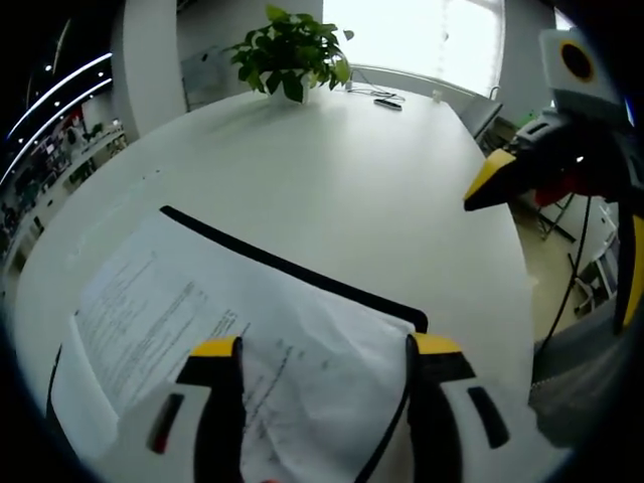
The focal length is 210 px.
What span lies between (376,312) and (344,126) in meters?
0.40

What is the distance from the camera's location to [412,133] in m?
0.41

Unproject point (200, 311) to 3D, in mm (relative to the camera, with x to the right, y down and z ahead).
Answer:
(-88, 50, 127)

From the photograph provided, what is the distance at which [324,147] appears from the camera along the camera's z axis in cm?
32.3

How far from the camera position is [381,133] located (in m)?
0.39

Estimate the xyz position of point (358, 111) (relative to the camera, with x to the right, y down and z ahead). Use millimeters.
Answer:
(100, -377, 525)

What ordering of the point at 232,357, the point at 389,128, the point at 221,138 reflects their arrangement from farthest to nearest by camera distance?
the point at 389,128, the point at 221,138, the point at 232,357

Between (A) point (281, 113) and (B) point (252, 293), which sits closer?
(B) point (252, 293)

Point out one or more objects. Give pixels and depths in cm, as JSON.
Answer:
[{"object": "printed page", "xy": [200, 293], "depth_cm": 13.8}]

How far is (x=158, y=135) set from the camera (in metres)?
0.51

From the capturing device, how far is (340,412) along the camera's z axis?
8.7 cm

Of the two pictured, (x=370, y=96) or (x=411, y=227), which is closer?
(x=411, y=227)

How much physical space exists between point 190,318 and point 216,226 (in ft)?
0.33

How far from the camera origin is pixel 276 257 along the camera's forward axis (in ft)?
0.56

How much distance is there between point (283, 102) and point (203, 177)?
0.43 metres

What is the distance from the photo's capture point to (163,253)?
162 millimetres

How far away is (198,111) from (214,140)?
59.4cm

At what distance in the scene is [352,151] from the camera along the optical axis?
1.038 feet
